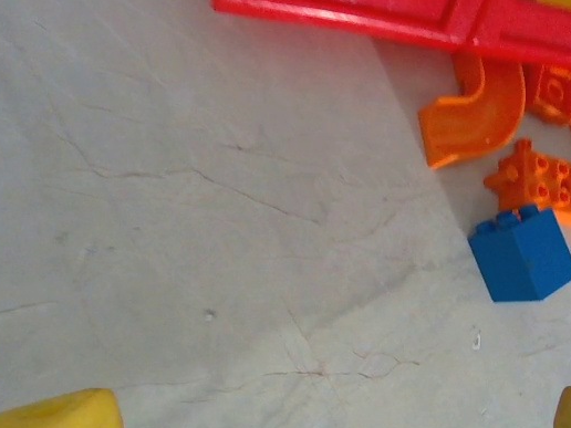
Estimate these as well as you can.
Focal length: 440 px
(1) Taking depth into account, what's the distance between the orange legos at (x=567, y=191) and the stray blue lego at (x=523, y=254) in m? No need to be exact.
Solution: 0.06
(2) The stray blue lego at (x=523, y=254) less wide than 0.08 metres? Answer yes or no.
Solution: yes
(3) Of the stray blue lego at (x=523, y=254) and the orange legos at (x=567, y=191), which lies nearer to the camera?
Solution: stray blue lego
